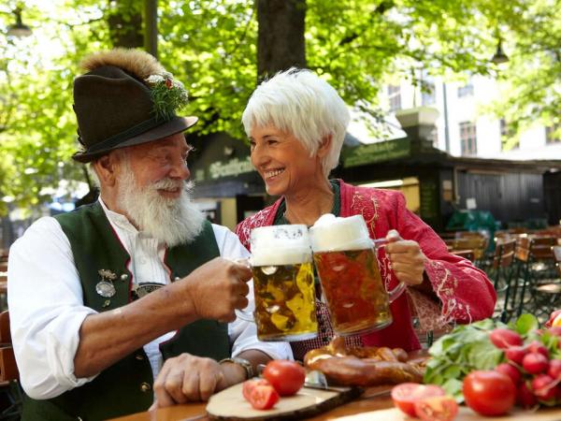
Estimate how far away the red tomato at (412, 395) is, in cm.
123.7
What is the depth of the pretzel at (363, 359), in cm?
153.6
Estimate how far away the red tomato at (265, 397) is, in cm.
133.5
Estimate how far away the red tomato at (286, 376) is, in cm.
141.3
